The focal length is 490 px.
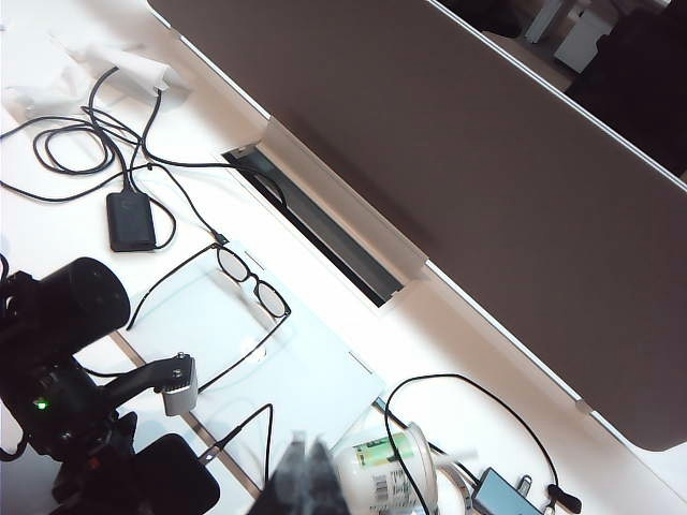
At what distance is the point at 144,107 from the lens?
0.83m

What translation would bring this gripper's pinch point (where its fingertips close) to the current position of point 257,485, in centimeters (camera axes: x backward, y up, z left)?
(-42.7, -20.8, 9.0)

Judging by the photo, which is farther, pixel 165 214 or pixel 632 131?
pixel 632 131

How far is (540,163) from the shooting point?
2.019ft

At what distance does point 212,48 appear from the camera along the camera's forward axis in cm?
92.8

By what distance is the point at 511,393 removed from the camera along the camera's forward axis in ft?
2.38

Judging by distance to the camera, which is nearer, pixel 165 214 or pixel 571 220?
pixel 571 220

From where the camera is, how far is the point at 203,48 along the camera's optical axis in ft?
3.10

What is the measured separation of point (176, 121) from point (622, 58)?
158.1 cm

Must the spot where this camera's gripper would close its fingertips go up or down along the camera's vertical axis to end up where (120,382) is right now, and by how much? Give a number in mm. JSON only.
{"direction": "down", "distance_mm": 65}

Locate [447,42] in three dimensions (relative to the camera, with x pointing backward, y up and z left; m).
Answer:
(-0.630, 0.274, -0.125)

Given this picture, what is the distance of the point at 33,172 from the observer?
681mm

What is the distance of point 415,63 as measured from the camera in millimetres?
667

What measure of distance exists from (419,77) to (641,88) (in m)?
1.41

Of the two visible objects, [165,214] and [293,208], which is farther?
[293,208]

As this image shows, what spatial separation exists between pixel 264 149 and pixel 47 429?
0.61 meters

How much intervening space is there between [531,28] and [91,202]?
3.75 metres

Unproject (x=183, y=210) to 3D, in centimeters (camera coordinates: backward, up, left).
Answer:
(-72.8, 6.7, 24.8)

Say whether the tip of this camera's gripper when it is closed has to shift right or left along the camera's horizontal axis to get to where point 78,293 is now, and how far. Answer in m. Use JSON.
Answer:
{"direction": "left", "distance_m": 0.187}

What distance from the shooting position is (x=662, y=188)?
54.5 centimetres

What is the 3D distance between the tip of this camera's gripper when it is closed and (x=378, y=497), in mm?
457

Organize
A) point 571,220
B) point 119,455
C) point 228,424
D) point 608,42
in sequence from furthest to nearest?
point 608,42, point 571,220, point 228,424, point 119,455

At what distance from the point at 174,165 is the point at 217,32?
0.29 metres

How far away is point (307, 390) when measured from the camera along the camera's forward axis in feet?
1.98

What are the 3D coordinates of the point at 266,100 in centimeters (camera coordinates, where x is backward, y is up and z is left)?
(-89.6, 28.5, 15.2)

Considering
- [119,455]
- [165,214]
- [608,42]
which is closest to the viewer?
[119,455]

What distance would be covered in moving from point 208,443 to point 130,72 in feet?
1.98
